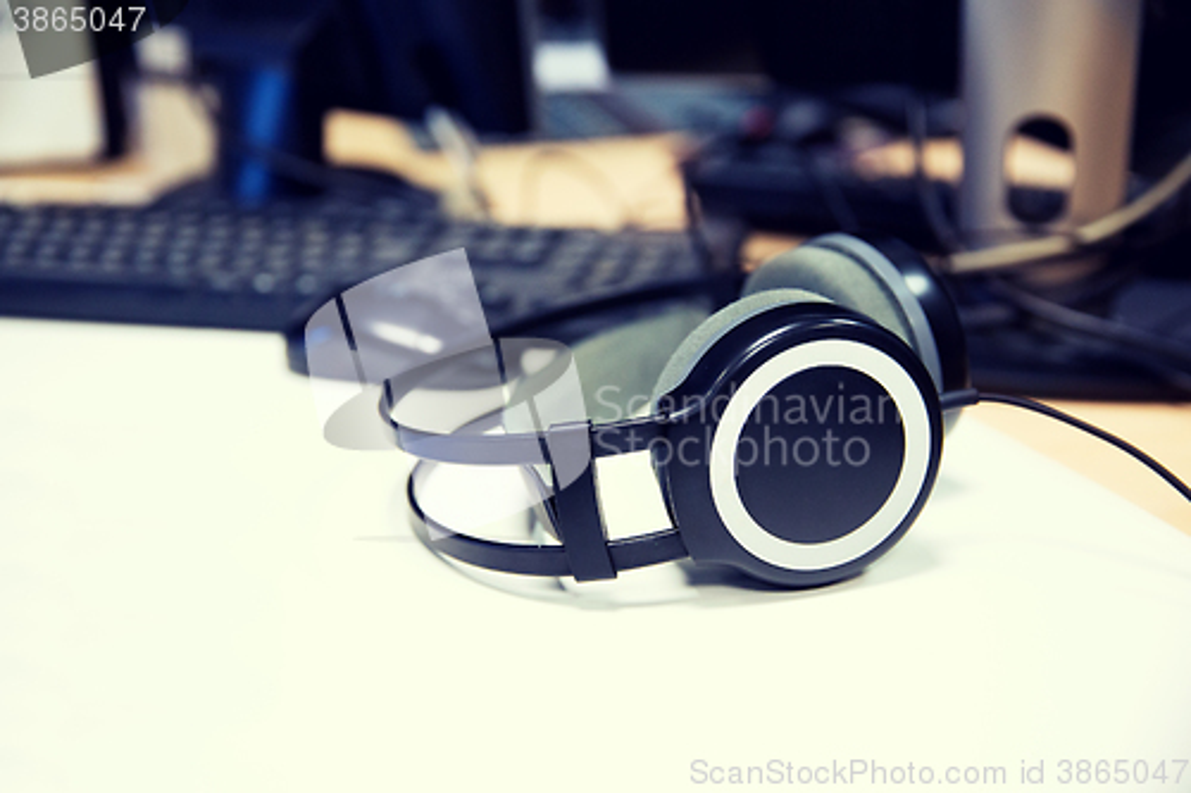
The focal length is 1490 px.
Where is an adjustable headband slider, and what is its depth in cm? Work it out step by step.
Pixel: (577, 501)
Edges: (565, 425), (591, 579)
Size in the image = √((591 − 565)² + (579 − 425)²) = 156 px
Physical size ≈ 4.7 cm
Distance from the camera = focal length × physical size / size in the image = 1490 × 4.7 / 156 = 44.9 cm
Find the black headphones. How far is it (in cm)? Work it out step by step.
Pixel: (739, 425)
Edges: (415, 525), (963, 353)
Size in the image = √((963 − 415)² + (525 − 353)²) = 574 px
Physical size ≈ 17.3 cm
Distance from the camera = focal length × physical size / size in the image = 1490 × 17.3 / 574 = 44.9 cm
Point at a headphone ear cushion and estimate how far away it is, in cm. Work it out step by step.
Pixel: (720, 332)
Edges: (653, 389), (803, 289)
Size in the image = √((803 − 653)² + (389 − 289)²) = 180 px
Physical size ≈ 5.6 cm
Distance from the camera = focal length × physical size / size in the image = 1490 × 5.6 / 180 = 46.4 cm
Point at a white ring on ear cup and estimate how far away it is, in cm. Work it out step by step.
Pixel: (894, 498)
Edges: (751, 553), (892, 358)
Size in the image = √((892 − 751)² + (553 − 358)²) = 241 px
Physical size ≈ 7.3 cm
Distance from the camera = focal length × physical size / size in the image = 1490 × 7.3 / 241 = 45.1 cm
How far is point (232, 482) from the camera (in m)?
0.536
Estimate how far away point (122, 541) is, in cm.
49.3
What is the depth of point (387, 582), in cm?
47.3
